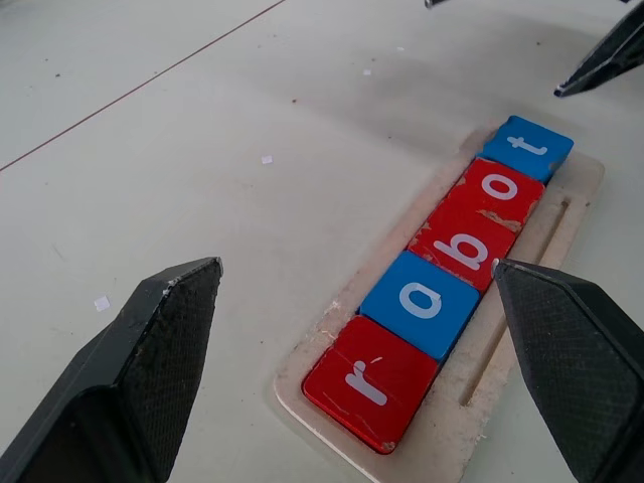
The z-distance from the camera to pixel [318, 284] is 15.6 cm.
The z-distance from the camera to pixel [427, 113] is 22.0 cm.
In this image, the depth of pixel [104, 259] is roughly 16.0 cm.
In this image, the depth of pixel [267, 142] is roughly 20.3 cm.
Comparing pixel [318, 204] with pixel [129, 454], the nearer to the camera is pixel [129, 454].
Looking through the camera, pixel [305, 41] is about 26.0 cm away.
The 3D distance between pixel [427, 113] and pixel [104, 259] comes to 17.7 cm.
